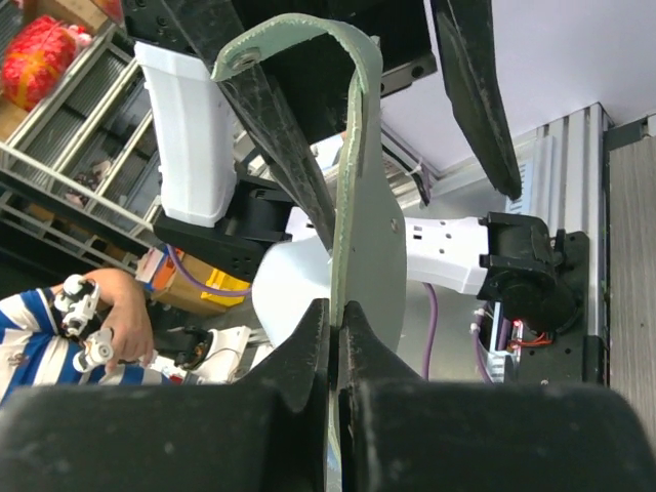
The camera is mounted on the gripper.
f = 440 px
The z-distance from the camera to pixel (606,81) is 22.3 inches.
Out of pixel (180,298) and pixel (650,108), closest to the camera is pixel (650,108).
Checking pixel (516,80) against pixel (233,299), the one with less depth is pixel (516,80).
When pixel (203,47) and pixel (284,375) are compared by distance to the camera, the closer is pixel (284,375).
